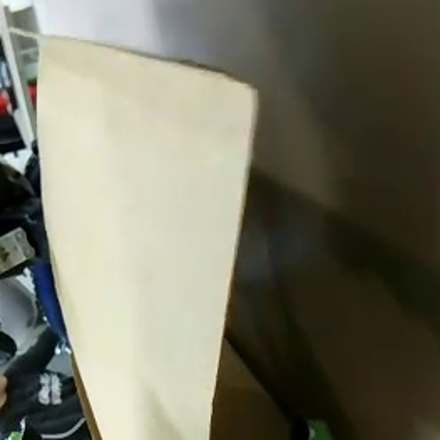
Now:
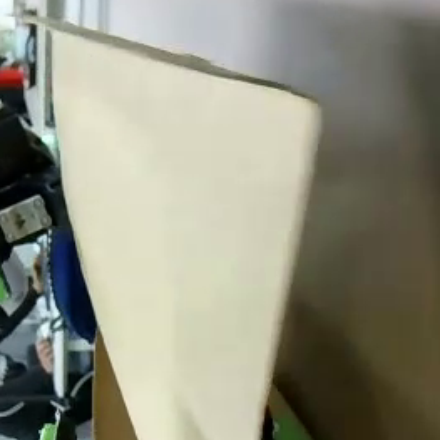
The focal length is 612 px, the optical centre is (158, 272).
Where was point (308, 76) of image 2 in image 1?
[193, 48]
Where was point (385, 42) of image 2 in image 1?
out of view
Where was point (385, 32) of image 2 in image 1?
out of view
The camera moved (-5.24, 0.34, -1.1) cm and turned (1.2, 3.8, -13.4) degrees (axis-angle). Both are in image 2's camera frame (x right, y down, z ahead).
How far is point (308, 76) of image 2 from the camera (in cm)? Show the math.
Match in image 1: (193, 48)
Lens distortion: too large to triangulate
Depth by eye ~ 28.2 cm
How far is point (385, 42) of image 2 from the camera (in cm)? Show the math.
Match in image 1: out of view, so can't triangulate
Depth by eye ~ 21.8 cm
